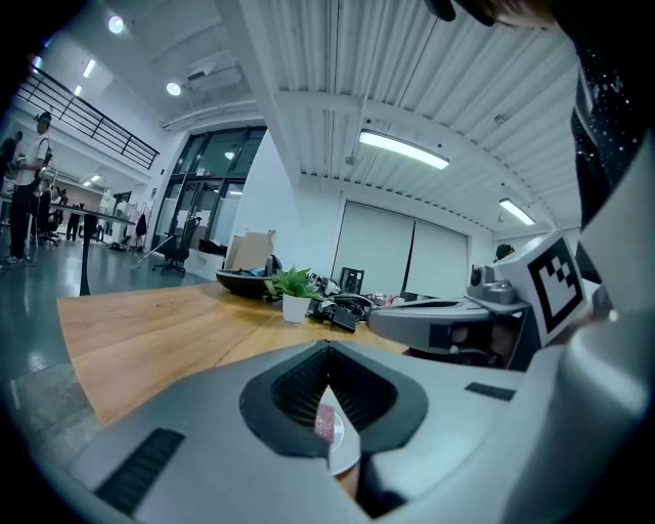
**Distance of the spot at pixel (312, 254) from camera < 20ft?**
yes

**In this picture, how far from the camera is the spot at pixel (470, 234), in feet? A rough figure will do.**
12ft

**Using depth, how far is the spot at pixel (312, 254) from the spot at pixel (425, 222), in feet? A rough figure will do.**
10ft

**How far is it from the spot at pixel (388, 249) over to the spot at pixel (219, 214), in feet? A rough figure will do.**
15ft

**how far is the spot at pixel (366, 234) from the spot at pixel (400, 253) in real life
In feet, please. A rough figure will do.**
3ft

